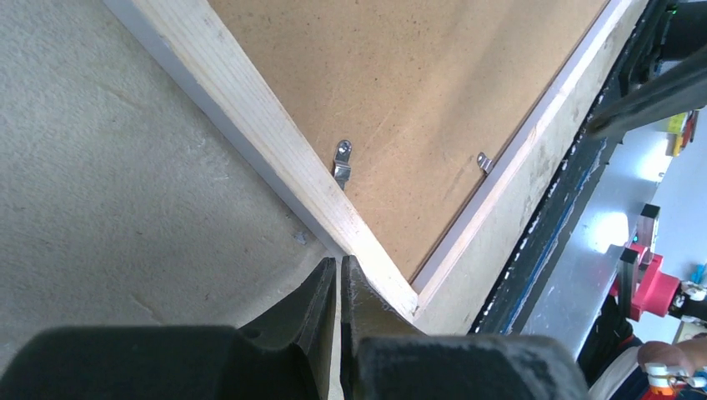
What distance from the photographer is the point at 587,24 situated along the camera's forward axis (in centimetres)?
27.2

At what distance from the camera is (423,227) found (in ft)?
0.652

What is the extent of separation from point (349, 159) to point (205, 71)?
0.068 metres

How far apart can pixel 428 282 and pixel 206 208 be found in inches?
5.03

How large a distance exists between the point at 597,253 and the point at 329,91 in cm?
60.9

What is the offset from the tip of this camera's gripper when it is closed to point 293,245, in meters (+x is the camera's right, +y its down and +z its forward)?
(-0.020, -0.007, 0.004)

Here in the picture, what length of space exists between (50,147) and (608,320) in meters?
1.325

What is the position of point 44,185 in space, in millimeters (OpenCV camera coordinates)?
(-80, -5, 90)

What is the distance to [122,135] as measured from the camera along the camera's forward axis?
0.099m

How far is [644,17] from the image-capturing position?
398 millimetres

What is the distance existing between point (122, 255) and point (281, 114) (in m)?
0.065

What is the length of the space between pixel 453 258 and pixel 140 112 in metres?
0.172

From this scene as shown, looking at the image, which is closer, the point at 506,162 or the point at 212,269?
the point at 212,269

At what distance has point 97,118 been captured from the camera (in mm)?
94

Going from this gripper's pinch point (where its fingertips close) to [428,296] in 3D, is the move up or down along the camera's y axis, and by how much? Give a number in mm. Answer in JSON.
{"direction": "down", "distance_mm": 27}

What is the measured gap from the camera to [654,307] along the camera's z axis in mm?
929

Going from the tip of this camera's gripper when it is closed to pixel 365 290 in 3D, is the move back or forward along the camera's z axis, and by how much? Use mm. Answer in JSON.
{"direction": "back", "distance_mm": 45}

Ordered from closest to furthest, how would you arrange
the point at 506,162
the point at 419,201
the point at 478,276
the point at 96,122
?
the point at 96,122
the point at 419,201
the point at 506,162
the point at 478,276

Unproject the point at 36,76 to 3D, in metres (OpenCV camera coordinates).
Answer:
(-0.076, -0.030, 0.084)

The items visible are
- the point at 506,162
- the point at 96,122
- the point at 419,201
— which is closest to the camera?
the point at 96,122

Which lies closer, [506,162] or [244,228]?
[244,228]

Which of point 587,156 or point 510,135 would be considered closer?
point 510,135

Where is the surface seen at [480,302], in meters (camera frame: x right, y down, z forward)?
(0.108, 0.088, 0.318)

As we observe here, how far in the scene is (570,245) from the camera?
44.4 centimetres

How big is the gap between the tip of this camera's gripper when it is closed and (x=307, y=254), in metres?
0.019

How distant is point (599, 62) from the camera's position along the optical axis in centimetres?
34.7

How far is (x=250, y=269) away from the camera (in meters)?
0.141
